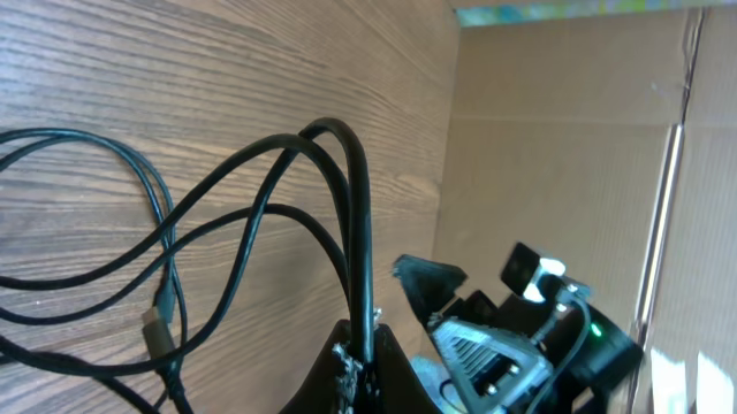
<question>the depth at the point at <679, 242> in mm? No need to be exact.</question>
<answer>685 mm, roughly.</answer>
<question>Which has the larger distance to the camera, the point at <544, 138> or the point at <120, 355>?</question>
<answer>That's the point at <544, 138>.</answer>
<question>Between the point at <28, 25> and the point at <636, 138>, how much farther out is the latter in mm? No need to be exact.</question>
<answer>That's about 499 mm.</answer>
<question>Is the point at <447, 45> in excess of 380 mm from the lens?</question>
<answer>Yes.</answer>
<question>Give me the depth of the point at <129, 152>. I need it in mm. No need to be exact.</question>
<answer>About 275 mm from the camera.</answer>
